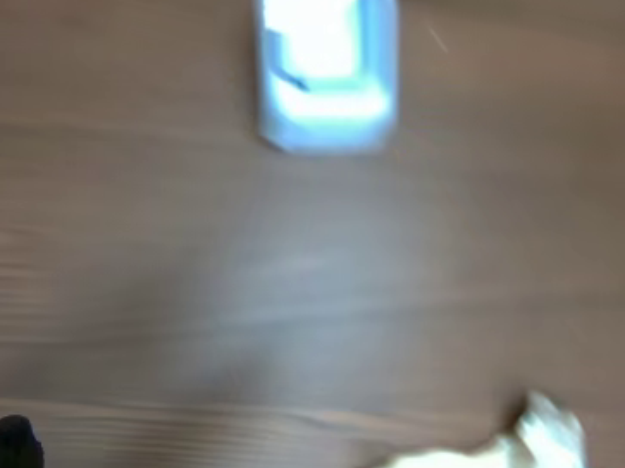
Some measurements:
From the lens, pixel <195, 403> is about 428 millimeters away.
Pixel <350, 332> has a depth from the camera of 459 millimeters.
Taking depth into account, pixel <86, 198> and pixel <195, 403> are 181 millimeters apart.
